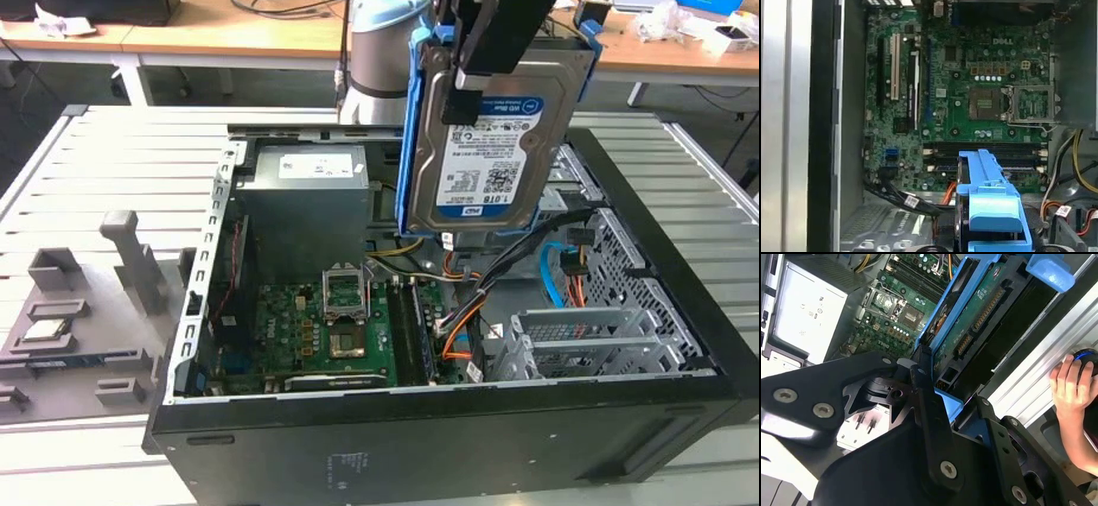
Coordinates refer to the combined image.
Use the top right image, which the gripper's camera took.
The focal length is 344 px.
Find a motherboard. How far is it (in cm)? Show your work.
Position in the image: (974, 94)
Opposite edges: (865, 96), (1056, 102)
Apparent size = √((1056 − 865)² + (102 − 96)²) = 191 px
Actual size ≈ 24.6 cm
Depth = focal length × actual size / apparent size = 344 × 24.6 / 191 = 44.3 cm
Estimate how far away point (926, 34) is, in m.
0.43
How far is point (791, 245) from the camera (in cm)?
46.9
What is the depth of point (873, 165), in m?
0.45
